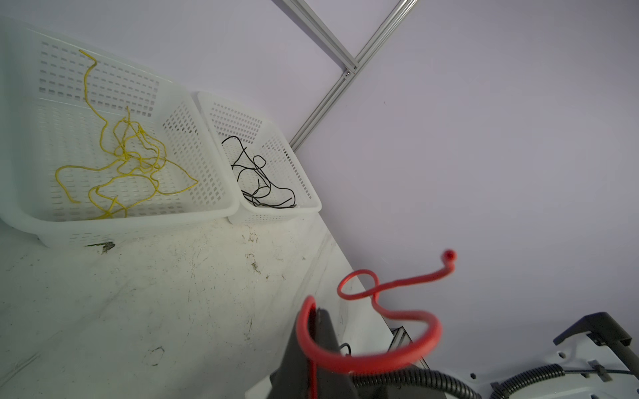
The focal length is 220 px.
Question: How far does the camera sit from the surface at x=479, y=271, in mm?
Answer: roughly 608 millimeters

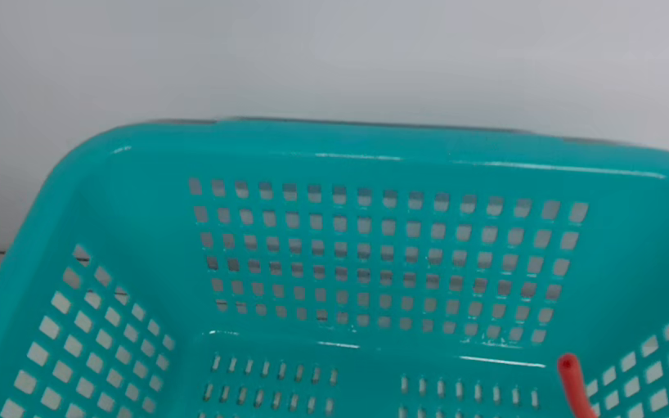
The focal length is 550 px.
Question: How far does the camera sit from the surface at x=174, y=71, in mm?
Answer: roughly 246 millimeters

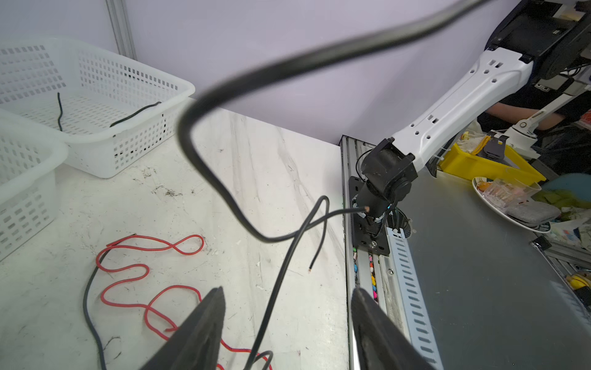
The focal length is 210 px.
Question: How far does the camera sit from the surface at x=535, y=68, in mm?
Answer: roughly 282 millimeters

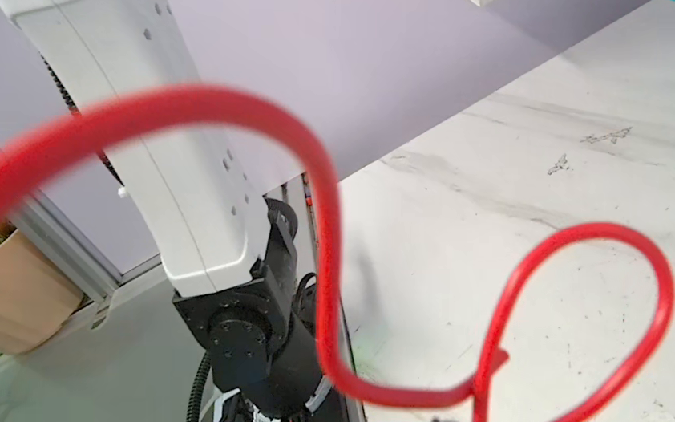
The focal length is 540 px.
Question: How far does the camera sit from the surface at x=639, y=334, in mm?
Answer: roughly 344 millimeters

